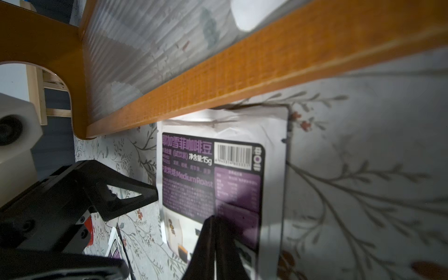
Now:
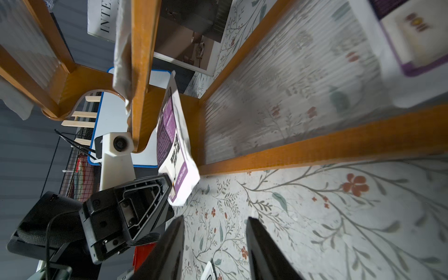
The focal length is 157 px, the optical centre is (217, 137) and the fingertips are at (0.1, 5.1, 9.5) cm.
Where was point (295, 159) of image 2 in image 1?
[157, 109]
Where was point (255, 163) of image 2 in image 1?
[128, 117]
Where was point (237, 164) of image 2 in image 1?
[116, 120]
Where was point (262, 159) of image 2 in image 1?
[133, 112]
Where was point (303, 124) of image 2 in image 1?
[177, 59]
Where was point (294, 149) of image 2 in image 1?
[157, 96]
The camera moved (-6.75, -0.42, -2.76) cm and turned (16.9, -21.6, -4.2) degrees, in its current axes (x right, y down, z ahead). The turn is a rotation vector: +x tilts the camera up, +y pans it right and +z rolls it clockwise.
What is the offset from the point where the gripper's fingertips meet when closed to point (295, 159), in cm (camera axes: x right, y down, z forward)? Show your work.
In image 1: (157, 109)
Lens distortion: small
Without the rotation = (157, 109) rotated by (-16.9, 21.6, 4.2) degrees = (220, 155)
Shift in x = 220 - 295 = -75 px
Pixels from centre = 220 - 217 = 3 px
Depth = (focal length · move right - pixels from centre · move ahead) / shift = (157 · (-6.75) - 3 · (-2.76)) / (-75) = (-1059.75 - (-8.28)) / (-75) = -1051.47 / (-75) = 14.0 cm
Right of the camera ≈ 7.0 cm
Down from the camera ≈ 1.8 cm
Offset = (right, down, depth) - fingertips = (7.0, 1.8, 14.0) - (0.1, 5.1, 9.5) = (6.9, -3.3, 4.5) cm
Would closing now pinch that exact spot? no
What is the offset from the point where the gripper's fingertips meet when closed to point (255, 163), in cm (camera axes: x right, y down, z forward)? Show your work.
In image 1: (128, 117)
Lens distortion: small
Without the rotation = (128, 117) rotated by (-16.9, 21.6, 4.2) degrees = (195, 160)
Shift in x = 195 - 255 = -60 px
Pixels from centre = 195 - 217 = -22 px
Depth = (focal length · move right - pixels from centre · move ahead) / shift = (157 · (-6.75) - (-22) · (-2.76)) / (-60) = (-1059.75 - 60.72) / (-60) = -1120.47 / (-60) = 18.7 cm
Right of the camera ≈ 4.5 cm
Down from the camera ≈ 2.8 cm
Offset = (right, down, depth) - fingertips = (4.5, 2.8, 18.7) - (0.1, 5.1, 9.5) = (4.4, -2.3, 9.2) cm
Would closing now pinch that exact spot? no
